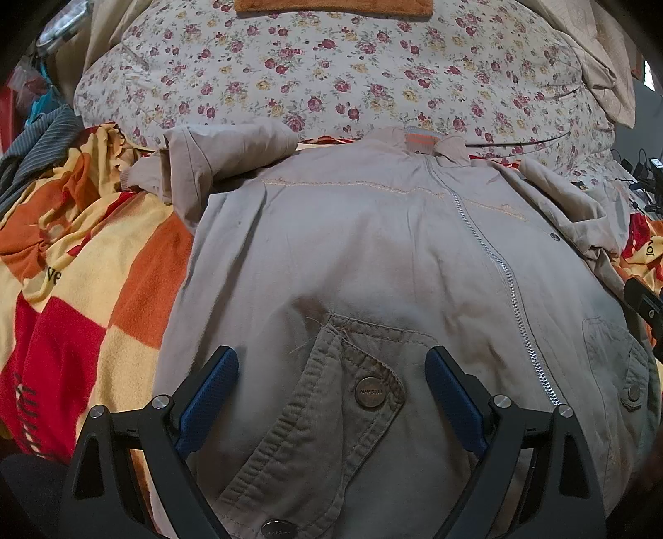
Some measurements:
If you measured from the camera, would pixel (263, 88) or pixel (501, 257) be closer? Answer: pixel (501, 257)
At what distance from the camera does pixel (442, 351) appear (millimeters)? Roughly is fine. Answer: 103 mm
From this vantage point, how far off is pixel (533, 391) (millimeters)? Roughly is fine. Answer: 93 mm
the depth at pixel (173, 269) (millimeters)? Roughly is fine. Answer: 157 mm
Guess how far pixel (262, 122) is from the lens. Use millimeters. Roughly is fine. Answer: 231 mm
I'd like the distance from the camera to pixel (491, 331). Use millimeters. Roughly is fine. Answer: 119 mm
